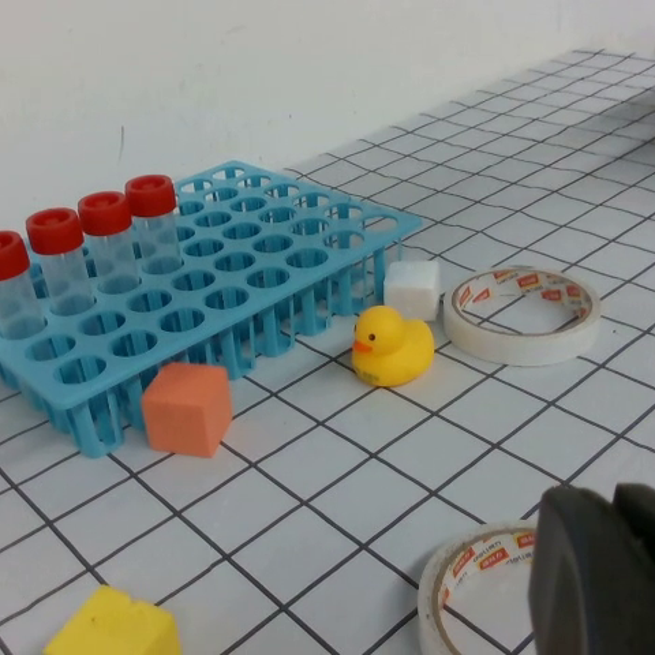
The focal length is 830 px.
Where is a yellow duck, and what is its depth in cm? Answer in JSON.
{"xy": [395, 348], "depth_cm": 47.4}
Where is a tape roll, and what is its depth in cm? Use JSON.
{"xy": [486, 341], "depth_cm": 49.4}
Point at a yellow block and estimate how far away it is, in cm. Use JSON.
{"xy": [112, 624], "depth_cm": 31.1}
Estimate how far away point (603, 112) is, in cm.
89.3
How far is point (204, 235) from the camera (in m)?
0.543
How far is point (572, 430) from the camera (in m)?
0.434
